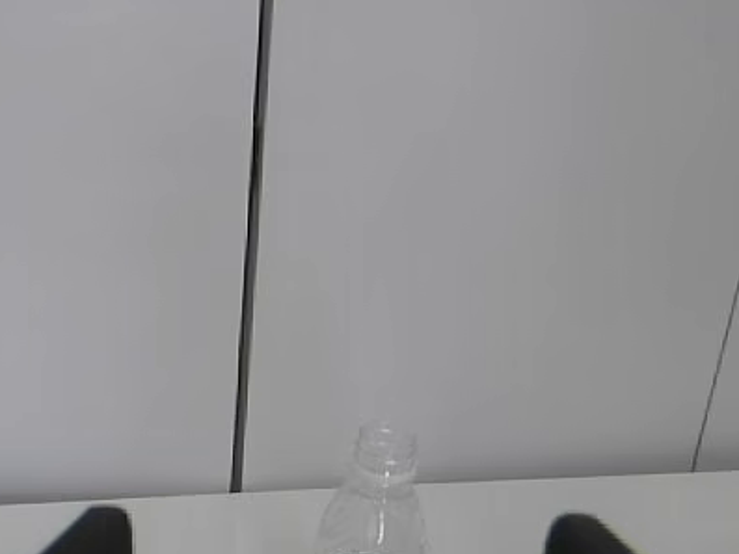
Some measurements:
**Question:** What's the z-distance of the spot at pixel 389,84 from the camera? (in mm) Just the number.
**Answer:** 605

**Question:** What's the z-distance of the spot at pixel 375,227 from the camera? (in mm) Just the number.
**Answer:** 639

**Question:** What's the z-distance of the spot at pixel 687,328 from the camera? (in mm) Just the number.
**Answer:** 751

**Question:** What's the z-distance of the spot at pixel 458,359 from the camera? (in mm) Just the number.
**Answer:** 700

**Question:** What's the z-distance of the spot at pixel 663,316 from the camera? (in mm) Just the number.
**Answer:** 741

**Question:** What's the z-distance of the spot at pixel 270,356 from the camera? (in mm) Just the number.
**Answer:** 652

